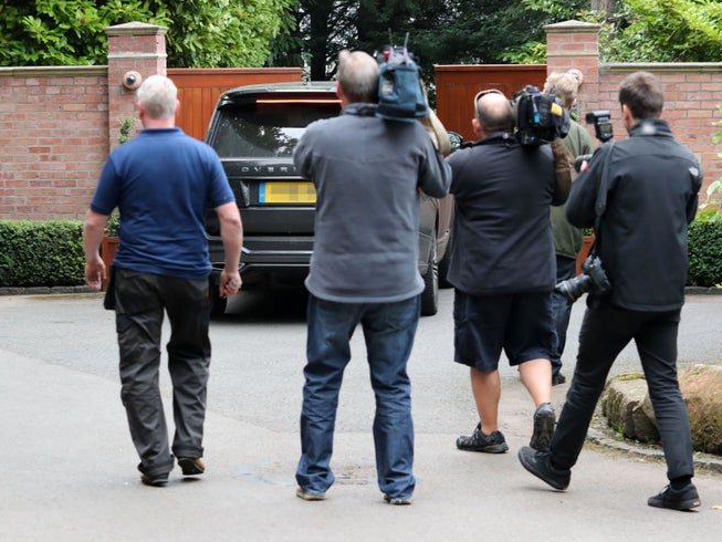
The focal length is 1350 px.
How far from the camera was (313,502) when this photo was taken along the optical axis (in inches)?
225

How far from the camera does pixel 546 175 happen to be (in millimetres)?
6401

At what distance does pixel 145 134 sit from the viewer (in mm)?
5983

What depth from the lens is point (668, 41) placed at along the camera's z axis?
52.2 feet

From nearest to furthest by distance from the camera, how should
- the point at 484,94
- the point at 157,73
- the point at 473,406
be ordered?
the point at 484,94
the point at 473,406
the point at 157,73

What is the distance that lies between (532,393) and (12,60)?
10503 mm

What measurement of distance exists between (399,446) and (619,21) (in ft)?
46.5

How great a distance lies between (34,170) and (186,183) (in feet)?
29.5

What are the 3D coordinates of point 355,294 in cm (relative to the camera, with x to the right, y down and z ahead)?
(-2, 10, 561)

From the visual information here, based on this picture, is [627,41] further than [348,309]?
Yes

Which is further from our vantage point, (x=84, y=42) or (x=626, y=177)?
(x=84, y=42)

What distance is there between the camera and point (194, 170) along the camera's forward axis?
5.96 m

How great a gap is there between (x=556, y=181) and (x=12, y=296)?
26.5ft

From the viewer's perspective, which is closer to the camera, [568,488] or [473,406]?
[568,488]

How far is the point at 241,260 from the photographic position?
10.4 meters

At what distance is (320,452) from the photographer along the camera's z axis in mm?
5710

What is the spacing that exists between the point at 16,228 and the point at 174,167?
7.82m

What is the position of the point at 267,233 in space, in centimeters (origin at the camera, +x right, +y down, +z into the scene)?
(-73, -29, 1049)

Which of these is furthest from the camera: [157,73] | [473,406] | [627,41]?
[627,41]

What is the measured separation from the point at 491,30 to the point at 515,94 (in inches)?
956

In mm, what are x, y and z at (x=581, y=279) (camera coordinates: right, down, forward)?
(925, 35, 5689)

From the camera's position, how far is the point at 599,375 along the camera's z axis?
226 inches

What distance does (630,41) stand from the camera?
16.7 metres
